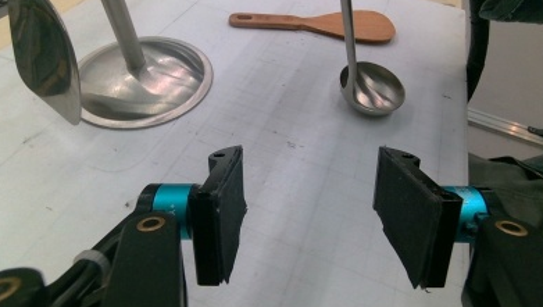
Point to any ladle bowl.
Answer: [371, 88]
Between the point at [285, 213] and the point at [92, 81], which is further from where the shot was taken?
Answer: My answer is the point at [92, 81].
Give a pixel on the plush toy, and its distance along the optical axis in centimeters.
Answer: This photo doesn't show any plush toy.
